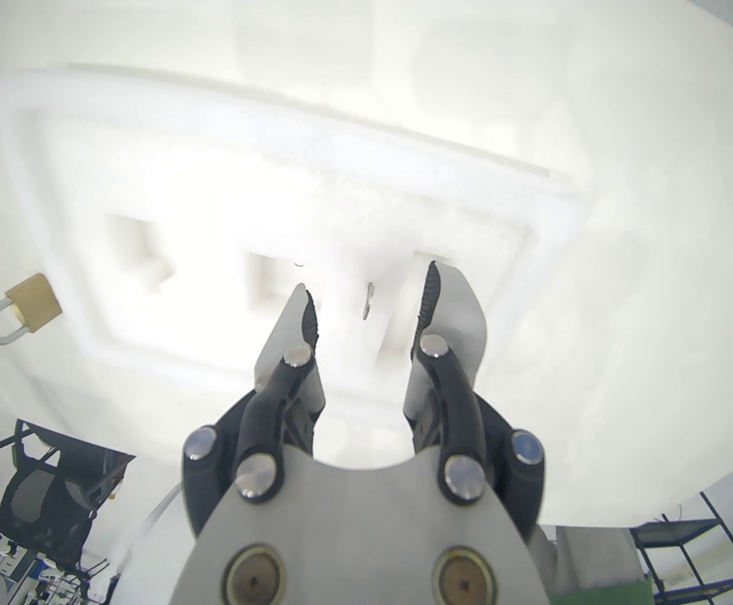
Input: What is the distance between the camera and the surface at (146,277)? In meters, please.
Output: I'd estimate 0.179 m.
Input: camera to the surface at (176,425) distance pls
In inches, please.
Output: Looks like 13.5 in.
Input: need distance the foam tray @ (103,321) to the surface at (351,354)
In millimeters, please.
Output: About 194 mm, straight-line.
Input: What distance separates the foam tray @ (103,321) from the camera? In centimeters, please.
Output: Estimated at 20.0 cm.
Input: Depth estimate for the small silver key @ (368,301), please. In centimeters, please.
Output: I'd estimate 17.4 cm.
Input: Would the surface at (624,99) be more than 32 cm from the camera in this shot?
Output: no
